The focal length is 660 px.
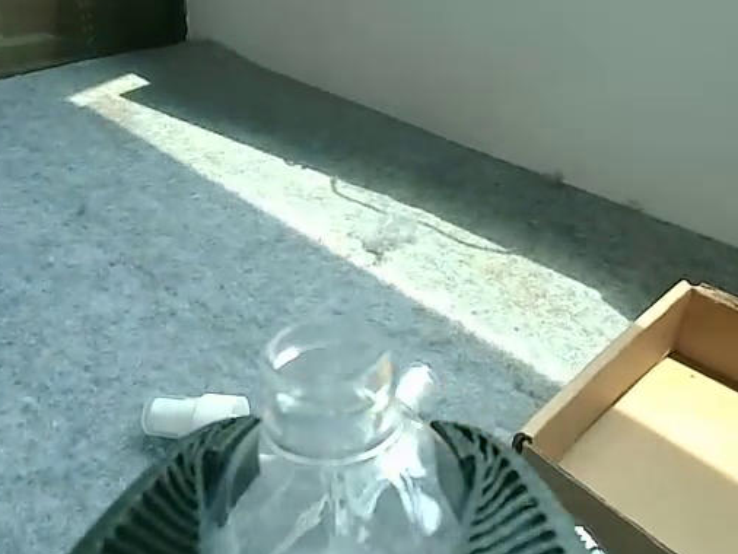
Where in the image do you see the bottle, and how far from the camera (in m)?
(331, 499), 0.110 m

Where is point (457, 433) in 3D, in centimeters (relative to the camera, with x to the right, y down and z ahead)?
(1.6, 2.8, 11.6)

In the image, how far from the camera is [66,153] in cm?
49.4

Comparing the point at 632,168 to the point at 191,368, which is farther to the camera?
the point at 632,168

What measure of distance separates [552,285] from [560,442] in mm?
140

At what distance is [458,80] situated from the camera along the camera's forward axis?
1.744ft

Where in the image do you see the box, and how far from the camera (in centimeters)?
[703, 435], 29.5 centimeters

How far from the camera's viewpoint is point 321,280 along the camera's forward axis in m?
0.378

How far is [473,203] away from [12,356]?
11.81 inches

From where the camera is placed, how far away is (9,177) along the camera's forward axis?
459 mm

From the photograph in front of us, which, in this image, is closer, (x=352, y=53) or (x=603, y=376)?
(x=603, y=376)

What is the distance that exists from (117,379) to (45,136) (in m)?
0.294

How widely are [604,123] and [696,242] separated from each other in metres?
0.103

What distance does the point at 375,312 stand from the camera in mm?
357

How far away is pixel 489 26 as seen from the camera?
19.53 inches

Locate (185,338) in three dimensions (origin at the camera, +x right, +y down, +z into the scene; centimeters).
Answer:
(-9.2, 3.1, 33.0)

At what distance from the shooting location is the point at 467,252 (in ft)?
1.354

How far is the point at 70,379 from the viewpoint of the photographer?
0.304 metres

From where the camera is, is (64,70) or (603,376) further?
(64,70)
